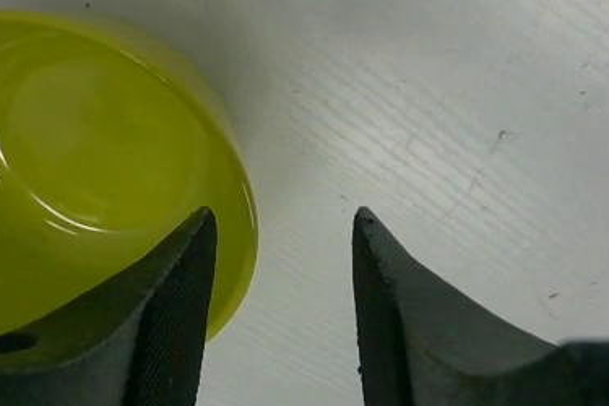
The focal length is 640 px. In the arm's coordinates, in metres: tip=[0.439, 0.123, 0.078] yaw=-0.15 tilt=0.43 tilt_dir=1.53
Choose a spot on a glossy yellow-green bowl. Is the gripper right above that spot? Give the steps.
Glossy yellow-green bowl: pixel (15, 153)
Spot straight below the gripper: (294, 144)
Error right in the image ≈ -0.090 m
Error up in the image ≈ -0.004 m
Image right, in the arm's axes = (cos(yaw), sin(yaw)) = (cos(-0.15), sin(-0.15)) = (0.989, -0.149)
Image up, in the arm's axes = (-sin(yaw), cos(yaw)) = (0.149, 0.989)
Move = error right × image right + error up × image up = -0.090 × (0.989, -0.149) + (-0.004) × (0.149, 0.989) = (-0.090, 0.009) m
Goal = tip + move = (0.439, 0.123) + (-0.090, 0.009) = (0.349, 0.132) m
Distance to move = √((-0.090)² + 0.009²) = 0.090 m
Lined up (within 0.02 m)? 0.090 ≥ 0.02, so no
